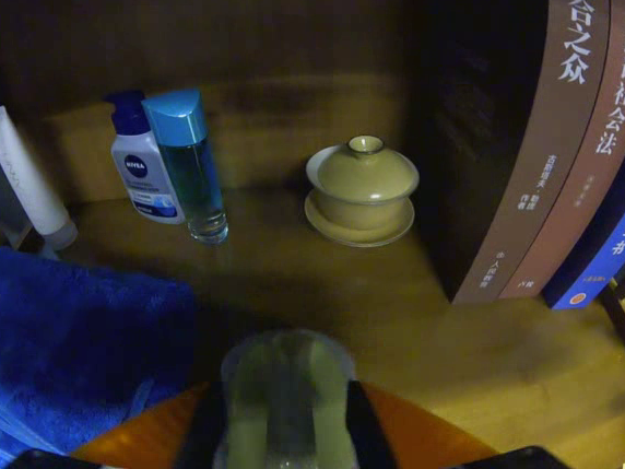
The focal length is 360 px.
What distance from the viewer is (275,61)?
0.244m

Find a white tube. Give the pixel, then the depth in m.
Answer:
(27,178), 0.221 m

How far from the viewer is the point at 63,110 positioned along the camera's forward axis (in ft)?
0.815

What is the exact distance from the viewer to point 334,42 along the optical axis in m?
0.235

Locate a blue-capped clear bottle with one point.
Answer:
[189, 162]

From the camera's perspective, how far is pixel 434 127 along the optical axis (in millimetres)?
254

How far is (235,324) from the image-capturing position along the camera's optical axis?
22.6 centimetres

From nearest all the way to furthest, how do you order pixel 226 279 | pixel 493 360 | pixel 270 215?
1. pixel 493 360
2. pixel 226 279
3. pixel 270 215

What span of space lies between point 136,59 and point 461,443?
32.9 cm

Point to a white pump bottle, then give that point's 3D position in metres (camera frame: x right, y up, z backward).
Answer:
(141, 167), at (-0.131, 0.061, -0.251)

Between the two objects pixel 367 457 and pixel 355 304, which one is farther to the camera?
pixel 355 304

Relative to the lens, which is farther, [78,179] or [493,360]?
[78,179]

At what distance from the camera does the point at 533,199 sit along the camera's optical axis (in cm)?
16.1

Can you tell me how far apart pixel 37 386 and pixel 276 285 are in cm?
17.4

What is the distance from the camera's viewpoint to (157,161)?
241 millimetres

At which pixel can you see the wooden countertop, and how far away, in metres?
(510, 353), 0.197 metres

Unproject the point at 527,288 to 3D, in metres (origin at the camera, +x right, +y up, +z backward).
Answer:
(0.156, -0.042, -0.223)

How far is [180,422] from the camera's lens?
0.319 ft

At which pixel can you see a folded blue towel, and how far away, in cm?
(51, 348), 13.8 cm

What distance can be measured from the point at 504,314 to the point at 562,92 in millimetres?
174

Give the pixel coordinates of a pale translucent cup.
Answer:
(289, 430)

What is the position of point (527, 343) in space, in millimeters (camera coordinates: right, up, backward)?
(148, -83, -202)

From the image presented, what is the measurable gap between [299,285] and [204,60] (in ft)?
0.689
